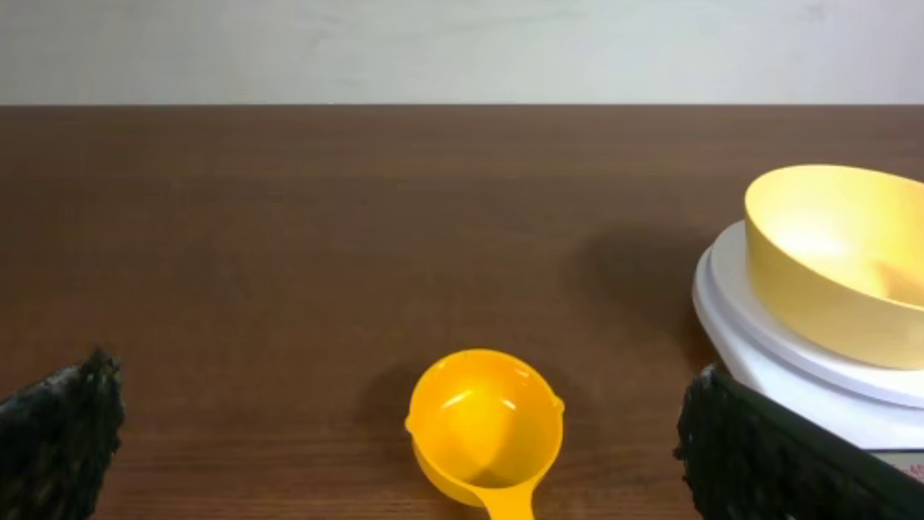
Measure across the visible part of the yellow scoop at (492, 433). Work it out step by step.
Physical size ≈ 6.3 cm
Edges: (412, 400), (553, 458)
Size in the image = sqrt((553 - 412)^2 + (458 - 400)^2) = 152 px
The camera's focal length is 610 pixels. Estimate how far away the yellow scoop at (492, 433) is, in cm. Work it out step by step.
Distance = focal length * physical size / size in the image = 610 * 6.3 / 152 = 25.3 cm
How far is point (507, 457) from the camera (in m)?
0.27
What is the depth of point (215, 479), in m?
0.26
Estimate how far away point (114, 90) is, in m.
0.61
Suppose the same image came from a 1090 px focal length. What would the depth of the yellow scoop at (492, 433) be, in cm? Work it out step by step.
Distance = focal length * physical size / size in the image = 1090 * 6.3 / 152 = 45.2 cm
